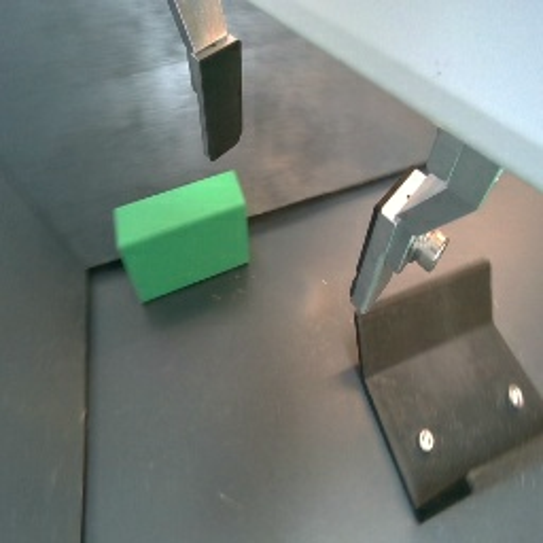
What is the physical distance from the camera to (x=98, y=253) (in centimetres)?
30.1

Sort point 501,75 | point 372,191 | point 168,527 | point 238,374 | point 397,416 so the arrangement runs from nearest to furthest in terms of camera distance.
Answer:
point 501,75 < point 168,527 < point 397,416 < point 238,374 < point 372,191

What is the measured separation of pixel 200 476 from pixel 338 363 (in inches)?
4.76

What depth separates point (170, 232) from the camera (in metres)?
0.257

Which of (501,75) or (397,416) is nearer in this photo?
(501,75)

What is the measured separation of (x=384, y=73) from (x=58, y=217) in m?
0.306

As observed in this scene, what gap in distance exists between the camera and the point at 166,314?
0.946 feet

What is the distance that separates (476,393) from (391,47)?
245 millimetres

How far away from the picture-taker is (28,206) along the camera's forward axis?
0.926 ft

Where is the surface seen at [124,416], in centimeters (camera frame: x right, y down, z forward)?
(-10.5, 8.0, 24.7)

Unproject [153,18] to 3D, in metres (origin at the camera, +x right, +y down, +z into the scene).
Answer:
(-0.100, -0.173, 0.296)

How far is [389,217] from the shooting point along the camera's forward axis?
103mm

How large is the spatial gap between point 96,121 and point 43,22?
7.1 cm

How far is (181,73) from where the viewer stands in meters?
0.304

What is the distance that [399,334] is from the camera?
0.831 feet

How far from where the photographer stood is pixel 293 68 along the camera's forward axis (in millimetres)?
325

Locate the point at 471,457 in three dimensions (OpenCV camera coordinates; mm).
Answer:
(141, 94, 224)

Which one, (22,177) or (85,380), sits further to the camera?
(22,177)

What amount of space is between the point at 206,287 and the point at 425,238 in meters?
0.223

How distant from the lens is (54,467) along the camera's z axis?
210 mm

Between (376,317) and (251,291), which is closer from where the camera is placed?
(376,317)

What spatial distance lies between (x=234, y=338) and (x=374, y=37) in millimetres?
229

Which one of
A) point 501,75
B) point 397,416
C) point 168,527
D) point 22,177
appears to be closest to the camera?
point 501,75
